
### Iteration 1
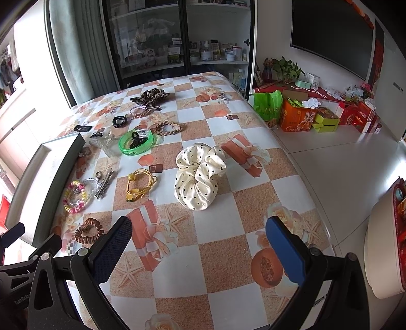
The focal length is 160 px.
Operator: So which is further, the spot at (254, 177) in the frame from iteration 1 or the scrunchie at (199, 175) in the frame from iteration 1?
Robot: The spot at (254, 177) in the frame from iteration 1.

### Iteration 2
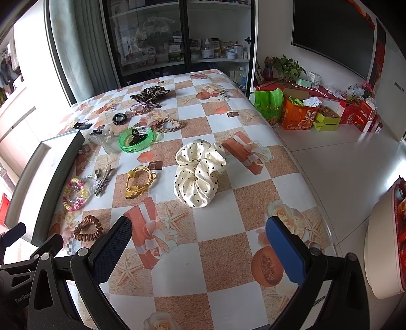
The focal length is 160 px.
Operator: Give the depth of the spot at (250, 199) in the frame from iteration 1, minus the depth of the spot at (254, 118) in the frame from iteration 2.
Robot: -113mm.
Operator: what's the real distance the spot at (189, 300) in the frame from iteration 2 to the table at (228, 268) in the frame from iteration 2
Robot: 61mm.

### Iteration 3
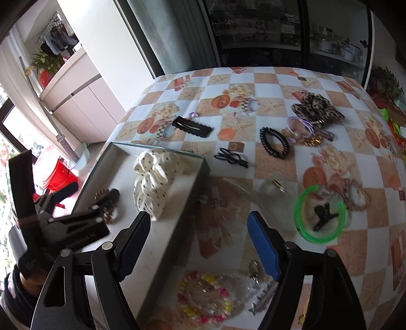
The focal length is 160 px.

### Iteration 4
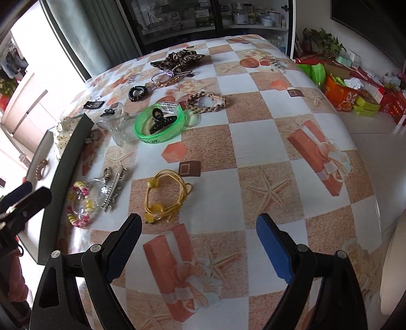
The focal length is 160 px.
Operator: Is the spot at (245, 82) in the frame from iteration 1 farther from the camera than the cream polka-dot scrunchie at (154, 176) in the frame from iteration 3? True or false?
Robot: True.
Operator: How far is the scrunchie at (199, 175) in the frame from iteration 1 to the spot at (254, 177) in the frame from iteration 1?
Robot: 93mm.

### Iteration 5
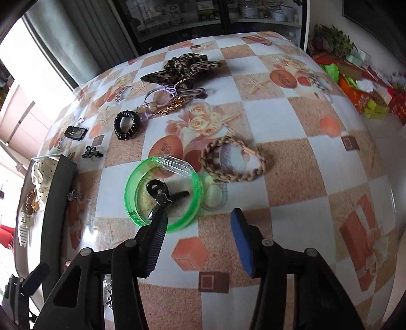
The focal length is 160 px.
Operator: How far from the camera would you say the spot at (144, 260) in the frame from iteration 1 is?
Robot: 166mm.
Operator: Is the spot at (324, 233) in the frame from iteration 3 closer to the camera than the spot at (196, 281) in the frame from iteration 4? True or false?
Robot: False.
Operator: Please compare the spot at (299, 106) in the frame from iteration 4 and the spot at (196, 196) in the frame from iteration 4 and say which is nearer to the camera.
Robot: The spot at (196, 196) in the frame from iteration 4.
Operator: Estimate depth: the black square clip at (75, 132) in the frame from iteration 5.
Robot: 239mm.
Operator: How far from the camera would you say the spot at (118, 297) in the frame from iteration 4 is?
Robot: 110mm.
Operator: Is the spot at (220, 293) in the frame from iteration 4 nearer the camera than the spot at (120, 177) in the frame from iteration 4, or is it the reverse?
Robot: The spot at (220, 293) in the frame from iteration 4.
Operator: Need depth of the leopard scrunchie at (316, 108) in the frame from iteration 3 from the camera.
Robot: 213mm.
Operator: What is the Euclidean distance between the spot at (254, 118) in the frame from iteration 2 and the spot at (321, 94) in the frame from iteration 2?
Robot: 1528mm.
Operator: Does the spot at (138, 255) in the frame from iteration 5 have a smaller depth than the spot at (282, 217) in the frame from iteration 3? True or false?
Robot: True.
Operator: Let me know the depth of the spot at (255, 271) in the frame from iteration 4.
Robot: 113mm.
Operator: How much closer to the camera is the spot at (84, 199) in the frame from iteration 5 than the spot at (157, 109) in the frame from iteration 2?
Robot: 232mm.
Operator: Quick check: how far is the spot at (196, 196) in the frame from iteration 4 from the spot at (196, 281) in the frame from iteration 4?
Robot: 87mm.
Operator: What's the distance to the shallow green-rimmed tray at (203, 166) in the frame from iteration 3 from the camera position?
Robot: 195mm.
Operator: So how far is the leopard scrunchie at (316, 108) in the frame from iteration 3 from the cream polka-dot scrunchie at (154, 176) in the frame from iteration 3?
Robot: 282mm.
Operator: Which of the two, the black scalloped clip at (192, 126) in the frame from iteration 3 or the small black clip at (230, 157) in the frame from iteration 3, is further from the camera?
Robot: The black scalloped clip.
